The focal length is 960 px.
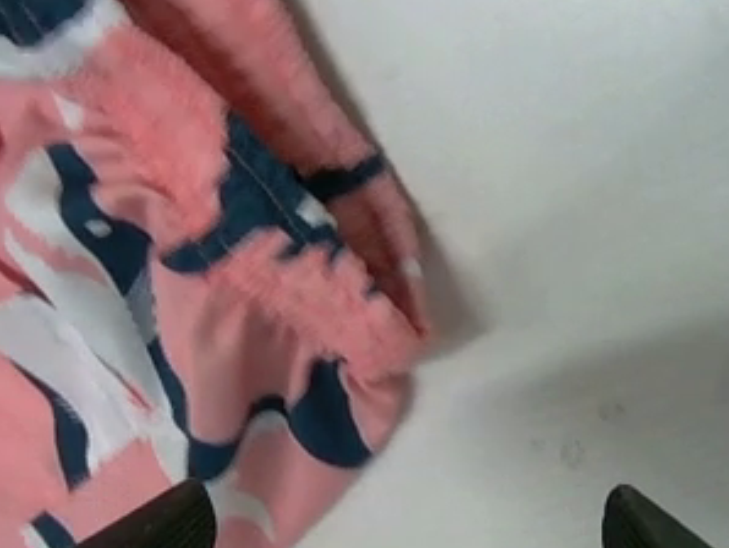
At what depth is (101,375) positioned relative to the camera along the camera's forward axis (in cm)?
24.5

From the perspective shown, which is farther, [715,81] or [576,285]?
[576,285]

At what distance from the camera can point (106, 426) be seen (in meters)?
0.26

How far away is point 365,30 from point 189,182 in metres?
0.04

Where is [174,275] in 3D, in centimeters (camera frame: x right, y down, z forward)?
(-3.5, 0.1, 18.6)

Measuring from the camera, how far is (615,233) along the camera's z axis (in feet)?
0.53

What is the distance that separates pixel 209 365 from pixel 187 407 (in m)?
0.01

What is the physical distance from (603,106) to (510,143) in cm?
1.8

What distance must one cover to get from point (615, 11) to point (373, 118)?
1.97 inches

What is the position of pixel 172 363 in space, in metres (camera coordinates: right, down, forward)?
(-0.039, 0.019, 0.201)

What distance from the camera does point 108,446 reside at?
10.39 inches

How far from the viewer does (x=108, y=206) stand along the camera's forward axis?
7.81 inches

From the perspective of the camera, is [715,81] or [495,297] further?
[495,297]

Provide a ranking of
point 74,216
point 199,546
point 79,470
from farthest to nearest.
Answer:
point 79,470
point 74,216
point 199,546

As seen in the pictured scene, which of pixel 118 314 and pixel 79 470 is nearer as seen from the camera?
pixel 118 314

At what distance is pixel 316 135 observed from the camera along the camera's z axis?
18.2 cm

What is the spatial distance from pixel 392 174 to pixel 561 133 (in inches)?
1.40

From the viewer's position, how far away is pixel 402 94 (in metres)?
0.17

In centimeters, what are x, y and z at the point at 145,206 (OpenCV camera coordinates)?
(-4.1, -1.2, 19.0)

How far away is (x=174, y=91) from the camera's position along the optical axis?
17.7cm

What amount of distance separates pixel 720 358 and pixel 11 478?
0.727 feet

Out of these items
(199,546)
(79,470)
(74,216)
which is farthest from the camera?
(79,470)

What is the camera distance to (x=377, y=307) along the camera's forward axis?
0.18 meters
